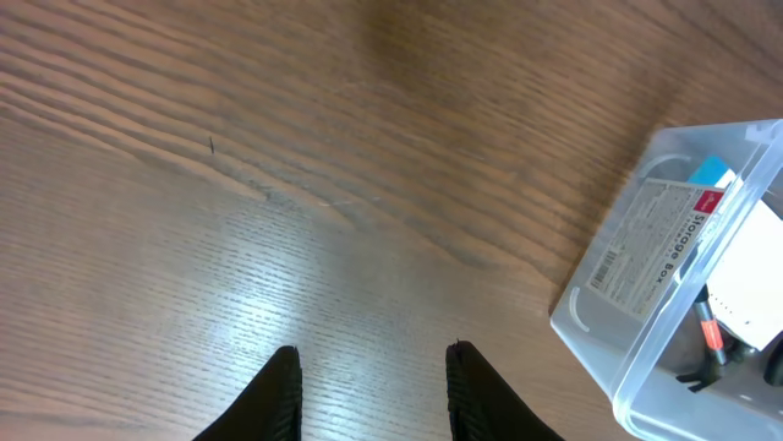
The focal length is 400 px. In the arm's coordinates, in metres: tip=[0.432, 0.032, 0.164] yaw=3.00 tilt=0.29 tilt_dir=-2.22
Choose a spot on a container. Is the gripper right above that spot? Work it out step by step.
Container: at (634, 338)
Where the gripper would land: (354, 219)
Gap right in the picture ≈ 0.142 m
Gap up in the picture ≈ -0.049 m
Picture right, in the arm's axes = (cos(yaw), sin(yaw)) = (cos(3.00), sin(3.00)) = (-0.990, 0.141)
Picture up, in the arm's axes = (-sin(yaw), cos(yaw)) = (-0.141, -0.990)
Move = gap right × picture right + gap up × picture up = 0.142 × (-0.990, 0.141) + (-0.049) × (-0.141, -0.990) = (-0.134, 0.069) m
Goal = tip + move = (0.432, 0.032) + (-0.134, 0.069) = (0.298, 0.101) m
Distance to move = √((-0.134)² + 0.069²) = 0.151 m
Lined up (within 0.02 m)? 0.151 ≥ 0.02, so no
